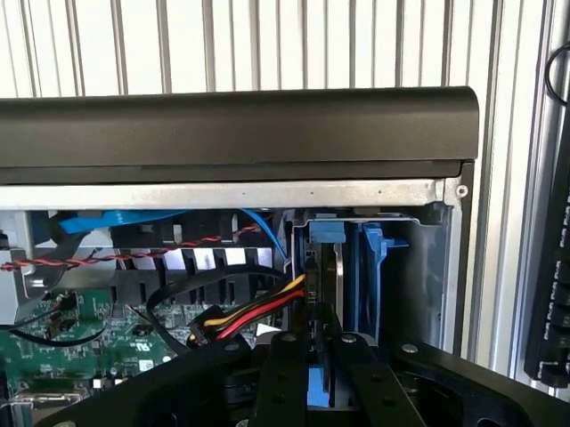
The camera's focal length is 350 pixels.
**Question:** What's the range from the camera to the disk at (324, 267)?
a. 17.2 cm
b. 39.5 cm
c. 26.1 cm
**Answer:** a.

**Question:** What distance separates the disk at (324, 267) from the spot at pixel (426, 317)?
a. 3.1 cm
b. 0.6 cm
c. 1.4 cm
d. 6.7 cm
**Answer:** d.

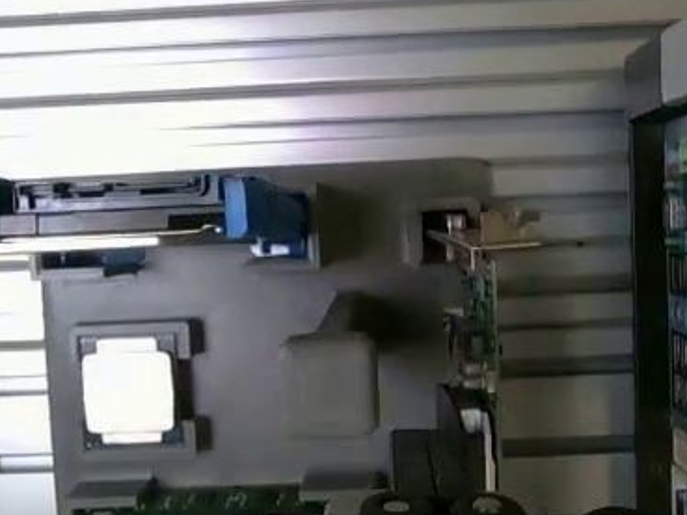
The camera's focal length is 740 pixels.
**Question:** What's the range from the camera to the disk at (92, 214)?
a. 10.8 cm
b. 20.3 cm
**Answer:** b.

**Question:** What distance separates the small square silver chip at (129, 395) from the holder at (334, 382)?
a. 16.7 cm
b. 31.9 cm
c. 8.7 cm
**Answer:** a.

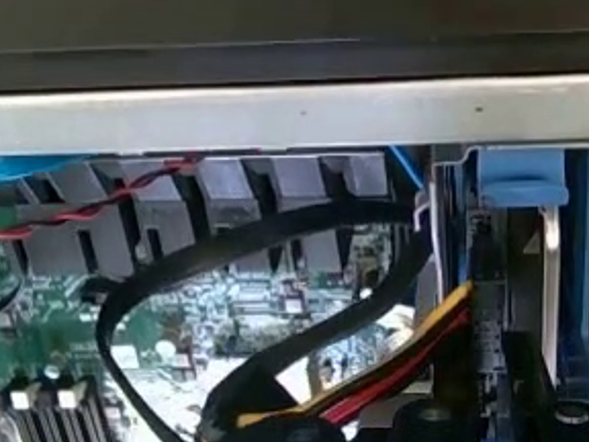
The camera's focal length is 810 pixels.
**Question:** What's the range from the camera to the spot at pixel (107, 29)?
a. 12.8 cm
b. 8.9 cm
c. 4.4 cm
d. 6.2 cm
**Answer:** a.

**Question:** What distance separates the spot at pixel (330, 25) from the spot at pixel (563, 17)?
a. 5.9 cm
b. 3.5 cm
c. 1.3 cm
d. 2.1 cm
**Answer:** b.

